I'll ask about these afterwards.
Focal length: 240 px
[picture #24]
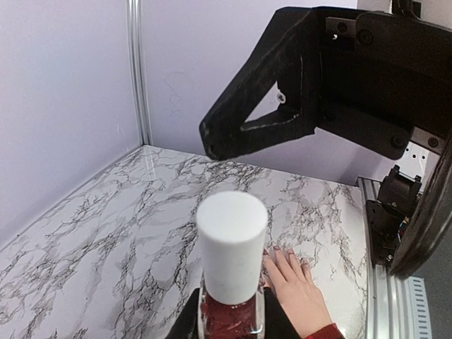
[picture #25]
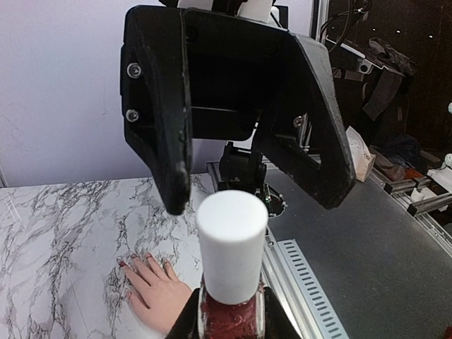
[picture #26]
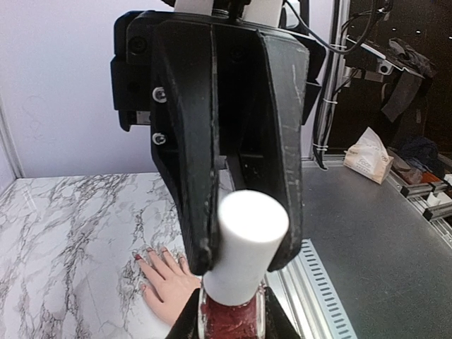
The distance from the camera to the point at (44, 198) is 50.0 cm.
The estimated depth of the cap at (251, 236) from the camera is 4.6 cm.
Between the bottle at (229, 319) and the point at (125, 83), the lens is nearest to the bottle at (229, 319).
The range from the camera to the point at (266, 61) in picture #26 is 7.2 cm.
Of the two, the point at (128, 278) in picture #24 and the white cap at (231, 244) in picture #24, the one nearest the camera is the white cap at (231, 244) in picture #24.
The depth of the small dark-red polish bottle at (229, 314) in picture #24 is 6.1 cm.
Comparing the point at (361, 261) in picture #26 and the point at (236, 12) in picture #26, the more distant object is the point at (361, 261) in picture #26.
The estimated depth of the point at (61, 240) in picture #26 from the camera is 39.4 cm.
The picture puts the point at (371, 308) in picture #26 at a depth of 30.5 cm.
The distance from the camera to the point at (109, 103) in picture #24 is 65.0 cm.
